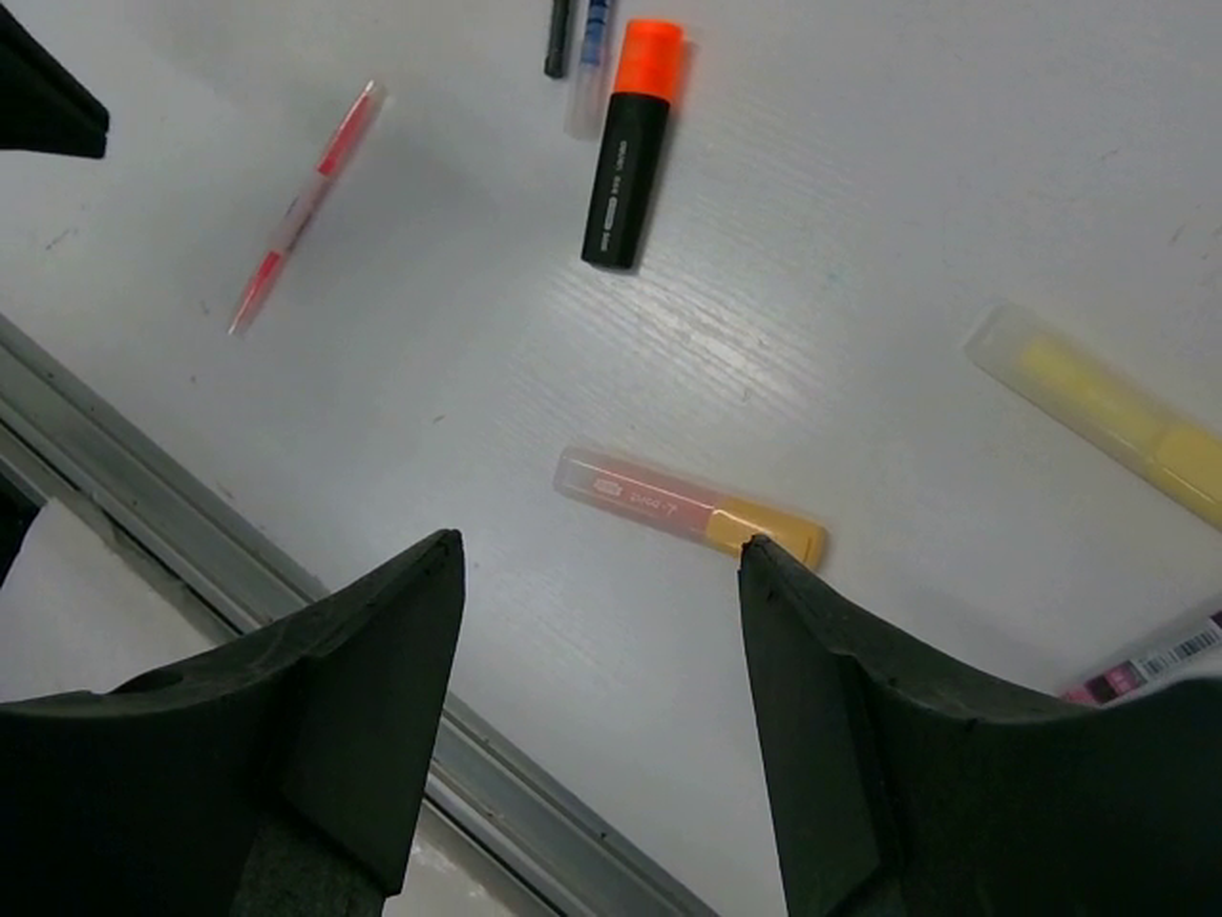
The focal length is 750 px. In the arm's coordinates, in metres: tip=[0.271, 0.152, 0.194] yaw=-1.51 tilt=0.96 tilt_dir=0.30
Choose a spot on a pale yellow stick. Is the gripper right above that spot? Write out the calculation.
Pale yellow stick: at (1108, 413)
Where the gripper would land: (747, 517)
Offset right in the picture ≈ 0.131 m
Offset up in the picture ≈ 0.039 m
Picture right, in the arm's axes = (cos(yaw), sin(yaw)) = (cos(-1.51), sin(-1.51)) = (0.061, -0.998)
Picture up, in the arm's axes = (-sin(yaw), cos(yaw)) = (0.998, 0.061)
Move = offset right * picture right + offset up * picture up = 0.131 * (0.061, -0.998) + 0.039 * (0.998, 0.061) = (0.047, -0.128) m
New position = tip + move = (0.271, 0.152) + (0.047, -0.128) = (0.318, 0.024) m
Length of the move = sqrt(0.047^2 + (-0.128)^2) = 0.136 m
Lined up (within 0.02 m)? 0.136 >= 0.02, so no
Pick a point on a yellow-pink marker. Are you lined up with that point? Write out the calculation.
Yellow-pink marker: at (686, 507)
Where the gripper would land: (747, 517)
Offset right in the picture ≈ -0.026 m
Offset up in the picture ≈ 0.005 m
Picture right, in the arm's axes = (cos(yaw), sin(yaw)) = (cos(-1.51), sin(-1.51)) = (0.061, -0.998)
Picture up, in the arm's axes = (-sin(yaw), cos(yaw)) = (0.998, 0.061)
Move = offset right * picture right + offset up * picture up = -0.026 * (0.061, -0.998) + 0.005 * (0.998, 0.061) = (0.003, 0.026) m
New position = tip + move = (0.271, 0.152) + (0.003, 0.026) = (0.274, 0.178) m
Length of the move = sqrt(0.003^2 + 0.026^2) = 0.026 m
Lined up (within 0.02 m)? 0.026 >= 0.02, so no
